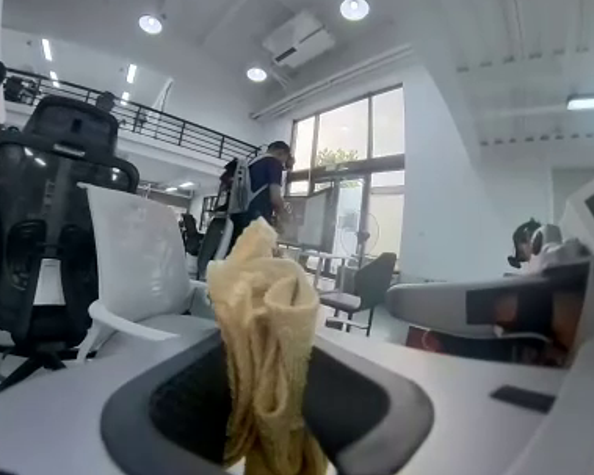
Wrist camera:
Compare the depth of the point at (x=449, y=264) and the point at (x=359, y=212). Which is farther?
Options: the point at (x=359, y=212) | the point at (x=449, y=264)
the point at (x=359, y=212)
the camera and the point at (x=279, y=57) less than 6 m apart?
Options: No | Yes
Yes
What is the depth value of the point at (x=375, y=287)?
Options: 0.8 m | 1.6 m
1.6 m
